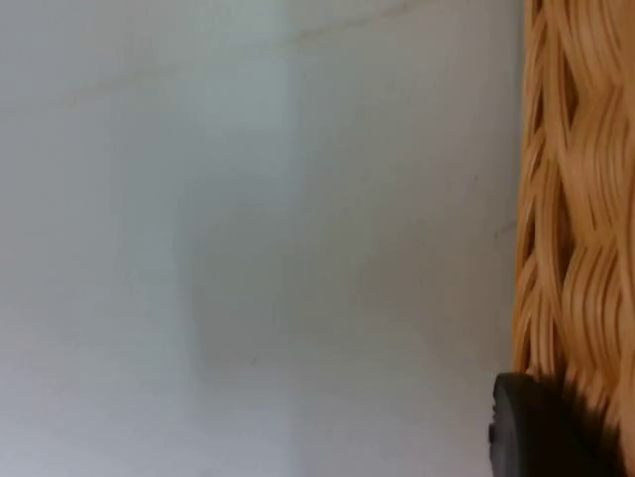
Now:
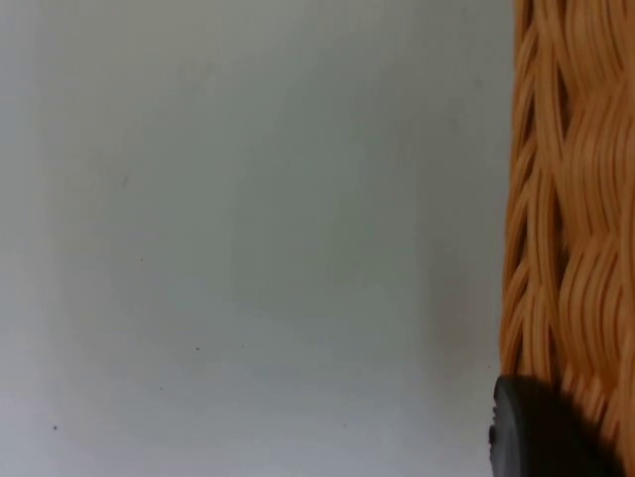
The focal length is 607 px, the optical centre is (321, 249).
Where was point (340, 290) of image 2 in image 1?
out of view
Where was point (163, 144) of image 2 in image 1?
out of view
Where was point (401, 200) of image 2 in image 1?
out of view
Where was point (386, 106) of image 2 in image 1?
out of view
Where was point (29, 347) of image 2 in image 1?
out of view
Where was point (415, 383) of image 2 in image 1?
out of view
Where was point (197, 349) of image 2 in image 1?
out of view
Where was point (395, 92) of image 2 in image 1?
out of view
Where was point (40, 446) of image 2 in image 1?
out of view
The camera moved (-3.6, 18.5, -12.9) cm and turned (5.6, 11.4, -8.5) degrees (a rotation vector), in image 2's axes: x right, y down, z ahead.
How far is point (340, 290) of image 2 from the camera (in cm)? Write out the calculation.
Same point in image 1: out of view, so can't triangulate
Estimated depth ≈ 26.4 cm
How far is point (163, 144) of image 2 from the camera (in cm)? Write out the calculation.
Same point in image 1: out of view, so can't triangulate
Estimated depth ≈ 23.3 cm
